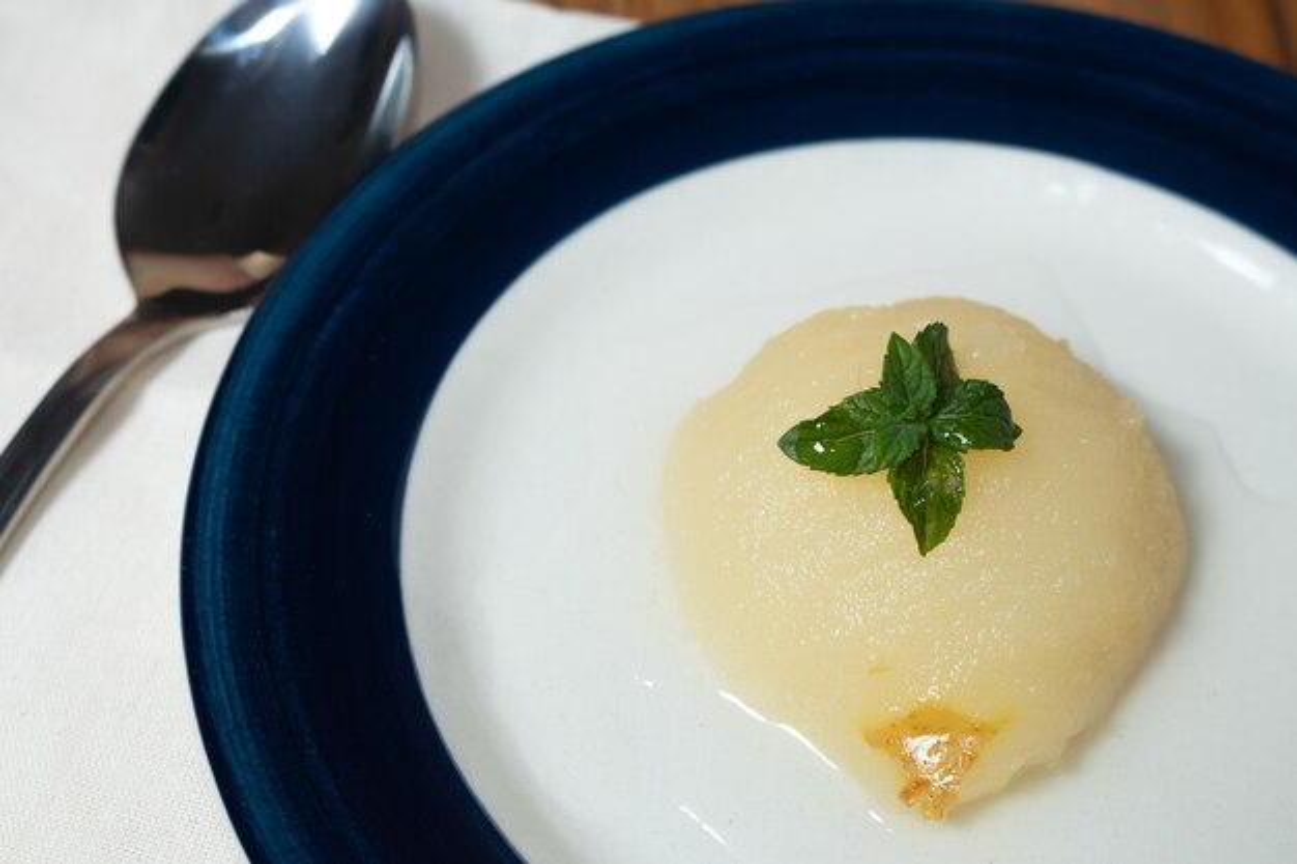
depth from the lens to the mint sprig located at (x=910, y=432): 31.0 centimetres
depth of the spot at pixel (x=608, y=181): 37.6 centimetres
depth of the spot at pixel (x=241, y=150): 38.9 centimetres
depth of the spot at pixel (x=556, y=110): 37.5 centimetres
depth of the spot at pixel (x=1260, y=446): 35.2 centimetres
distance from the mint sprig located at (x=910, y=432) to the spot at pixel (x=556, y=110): 10.4 centimetres
